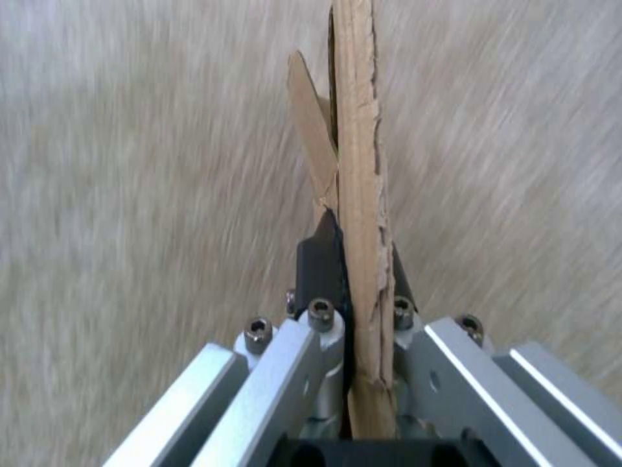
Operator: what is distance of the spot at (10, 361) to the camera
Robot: 149mm
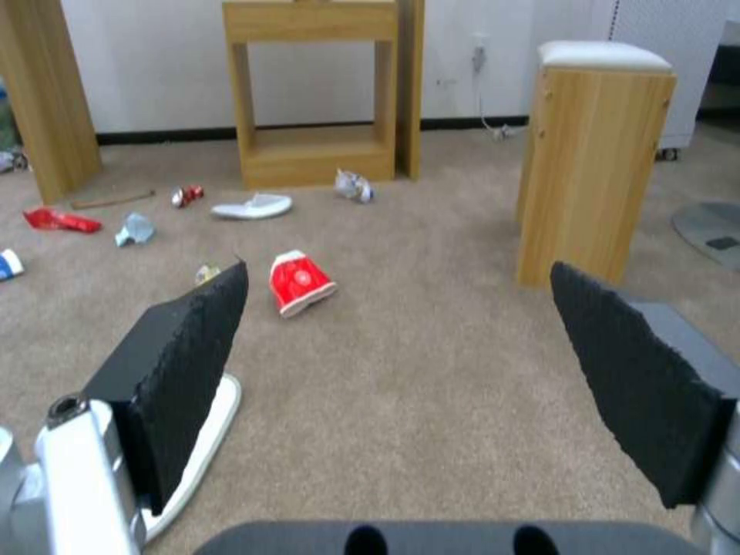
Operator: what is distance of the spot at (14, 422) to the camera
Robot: 636mm
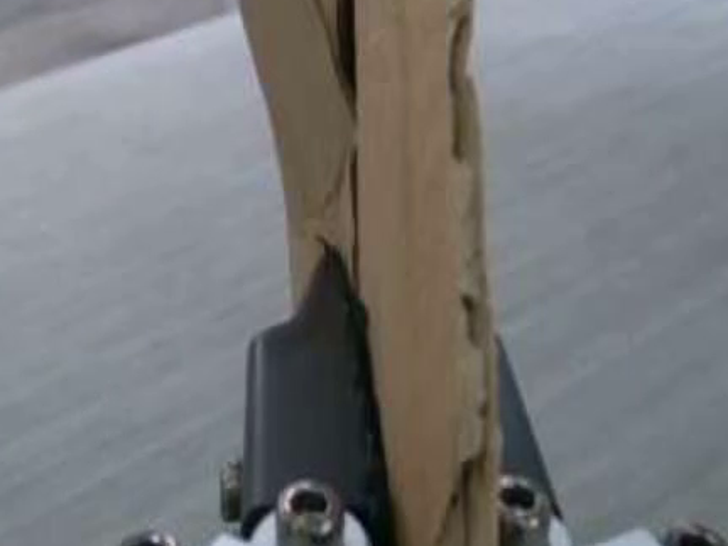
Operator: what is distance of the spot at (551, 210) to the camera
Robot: 1411mm
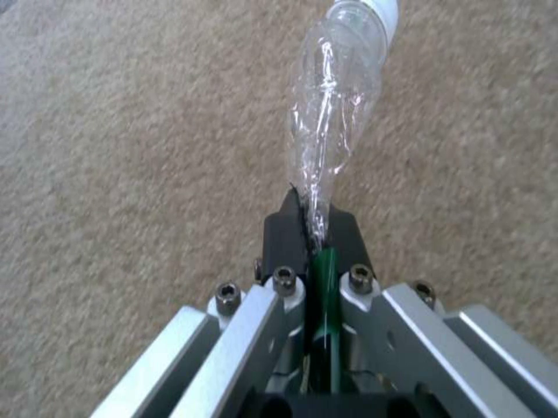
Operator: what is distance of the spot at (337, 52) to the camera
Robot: 133mm
